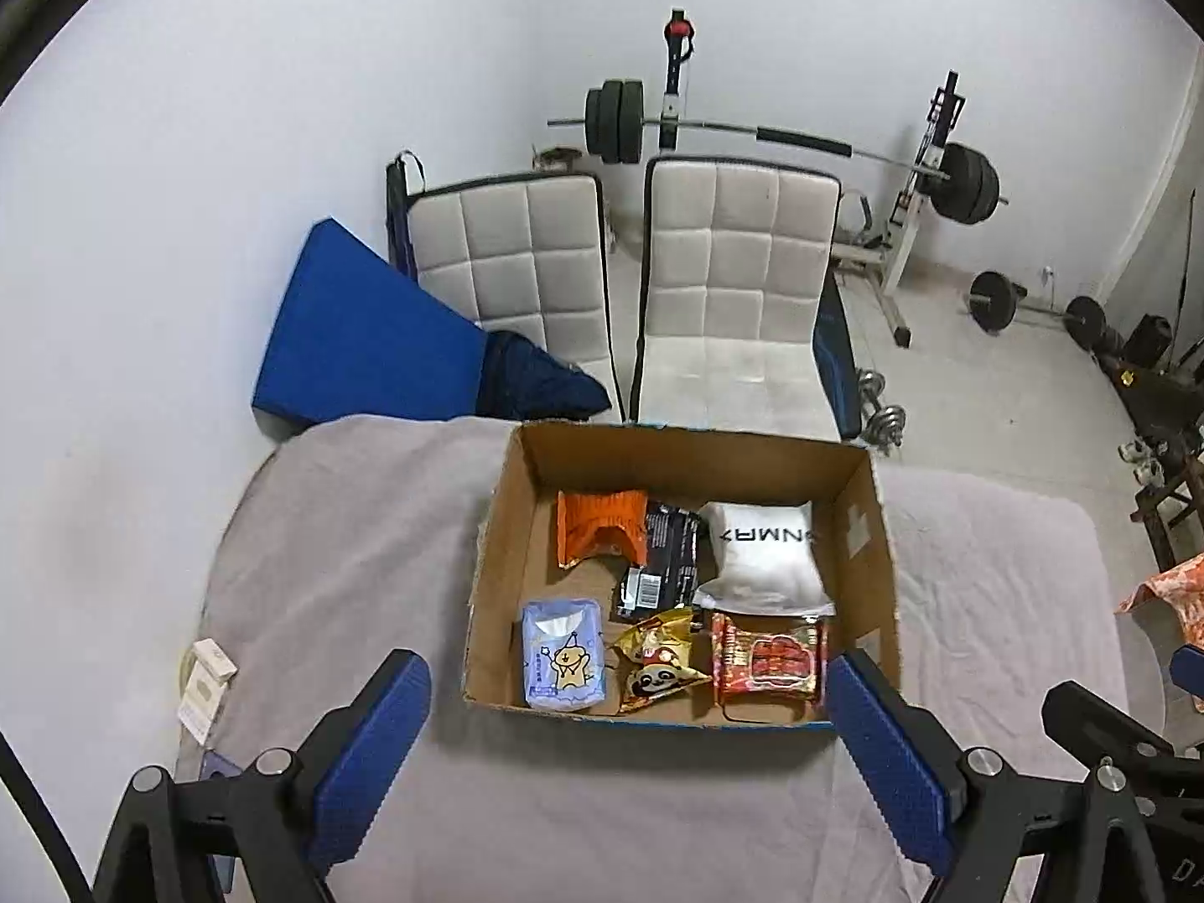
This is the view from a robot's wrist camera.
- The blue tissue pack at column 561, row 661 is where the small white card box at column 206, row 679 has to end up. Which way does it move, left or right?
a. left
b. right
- b.
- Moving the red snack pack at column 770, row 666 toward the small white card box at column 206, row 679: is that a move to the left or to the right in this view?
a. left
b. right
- a.
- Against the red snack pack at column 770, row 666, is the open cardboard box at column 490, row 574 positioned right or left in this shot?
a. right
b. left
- b.
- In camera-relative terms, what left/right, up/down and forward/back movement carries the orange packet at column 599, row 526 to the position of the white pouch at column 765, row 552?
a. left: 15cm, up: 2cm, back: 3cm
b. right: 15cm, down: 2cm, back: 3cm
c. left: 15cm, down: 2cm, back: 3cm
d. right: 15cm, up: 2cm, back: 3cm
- b.
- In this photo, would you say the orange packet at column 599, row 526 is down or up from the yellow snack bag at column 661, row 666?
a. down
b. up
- b.
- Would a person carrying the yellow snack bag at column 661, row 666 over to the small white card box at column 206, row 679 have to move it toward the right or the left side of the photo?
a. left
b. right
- a.
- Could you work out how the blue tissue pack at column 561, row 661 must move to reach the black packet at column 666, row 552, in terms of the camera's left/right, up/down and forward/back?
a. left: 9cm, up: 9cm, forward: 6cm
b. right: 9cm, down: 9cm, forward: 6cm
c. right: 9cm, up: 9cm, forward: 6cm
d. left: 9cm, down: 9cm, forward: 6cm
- c.
